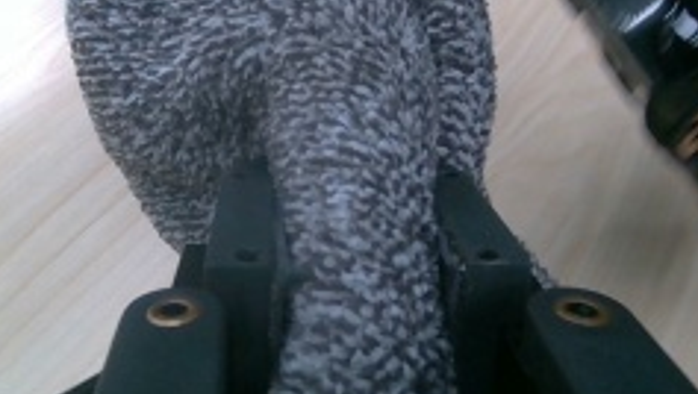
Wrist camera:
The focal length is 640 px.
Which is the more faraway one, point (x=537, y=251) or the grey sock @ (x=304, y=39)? point (x=537, y=251)
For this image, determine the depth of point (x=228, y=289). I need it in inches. about 2.8 in
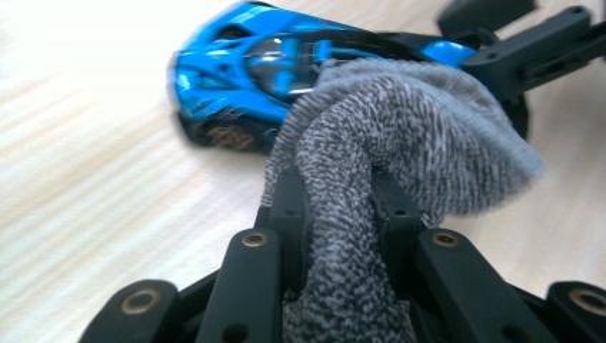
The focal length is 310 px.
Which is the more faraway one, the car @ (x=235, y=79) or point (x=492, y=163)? the car @ (x=235, y=79)
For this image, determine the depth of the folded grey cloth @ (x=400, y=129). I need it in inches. about 3.4 in
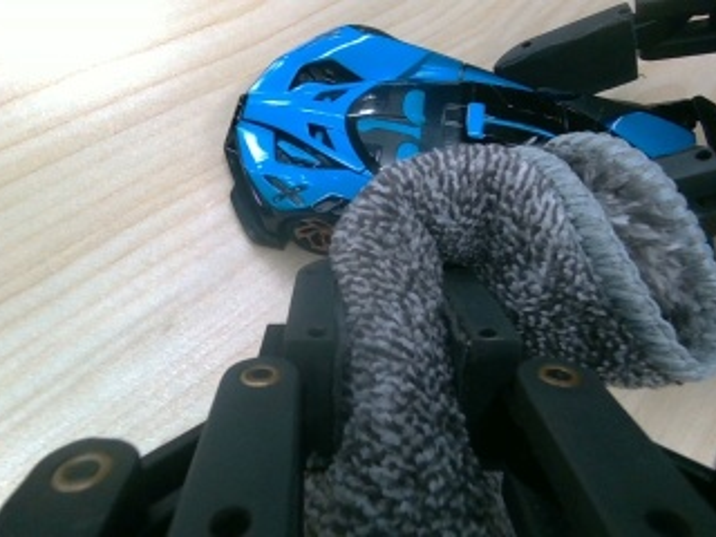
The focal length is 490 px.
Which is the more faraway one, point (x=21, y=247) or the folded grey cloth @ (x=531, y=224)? point (x=21, y=247)
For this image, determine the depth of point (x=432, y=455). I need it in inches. about 2.7 in
